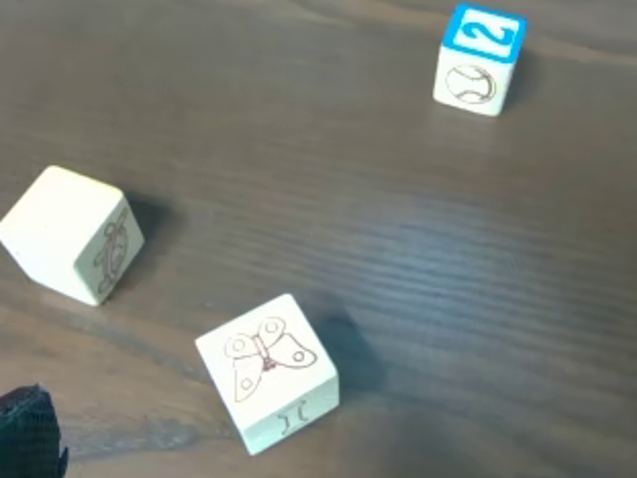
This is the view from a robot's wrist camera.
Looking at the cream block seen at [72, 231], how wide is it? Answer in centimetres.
4.0 centimetres.

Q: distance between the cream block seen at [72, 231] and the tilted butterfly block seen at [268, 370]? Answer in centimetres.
7.6 centimetres.

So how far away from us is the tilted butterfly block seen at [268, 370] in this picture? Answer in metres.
0.181 metres.

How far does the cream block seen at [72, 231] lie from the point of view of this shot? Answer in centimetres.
20.1 centimetres.

